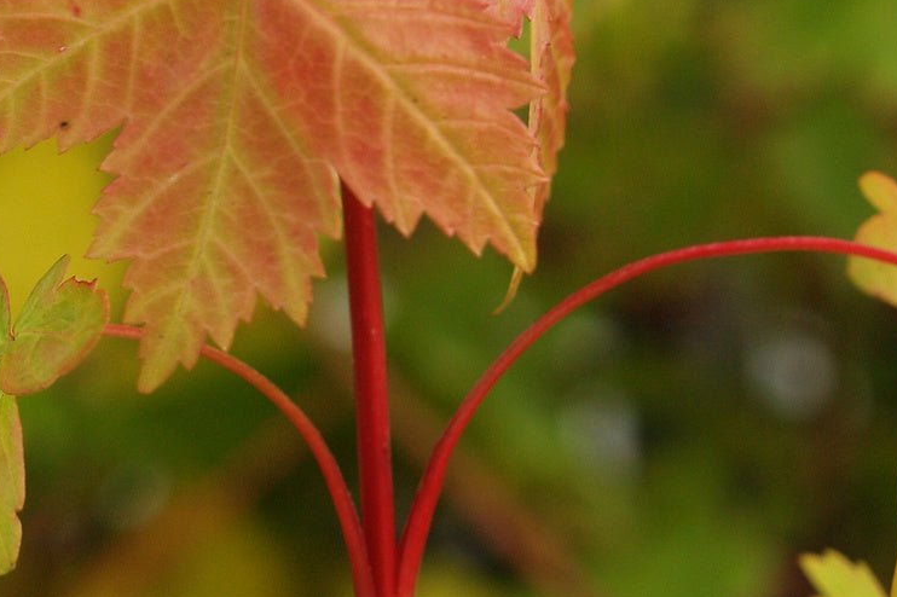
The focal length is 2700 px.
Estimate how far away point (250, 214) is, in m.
0.230
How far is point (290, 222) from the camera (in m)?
0.230
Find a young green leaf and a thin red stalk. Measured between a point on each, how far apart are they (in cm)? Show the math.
Young green leaf: at (255, 80), depth ~ 23.2 cm
Thin red stalk: at (561, 312), depth ~ 24.1 cm
Difference across the image ~ 3.4 cm
Depth difference = 24.1 - 23.2 = 0.9 cm
Total distance = sqrt(difference across the image**2 + depth difference**2) = sqrt(3.4**2 + 0.9**2) = 3.5 cm
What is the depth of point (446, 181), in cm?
22.8
